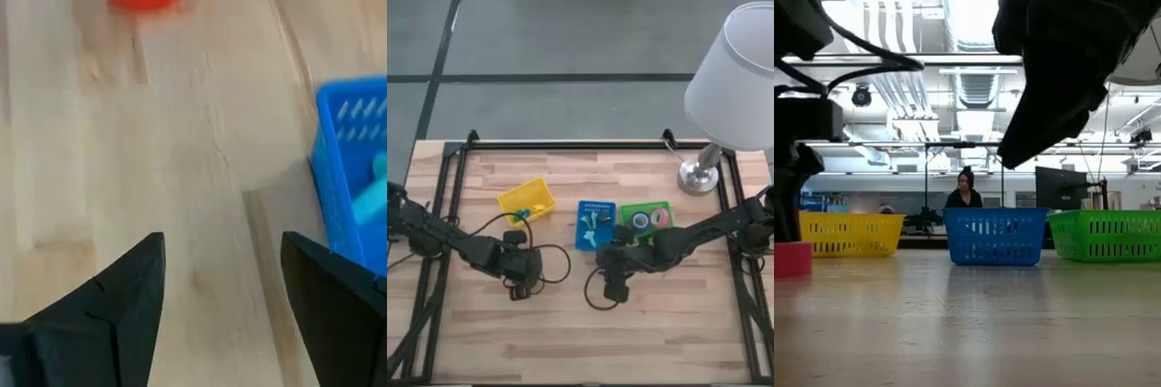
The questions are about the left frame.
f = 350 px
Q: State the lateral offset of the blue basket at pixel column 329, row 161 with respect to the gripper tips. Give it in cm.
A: right: 4.7
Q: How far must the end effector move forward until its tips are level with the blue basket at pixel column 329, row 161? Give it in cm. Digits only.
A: 5.4
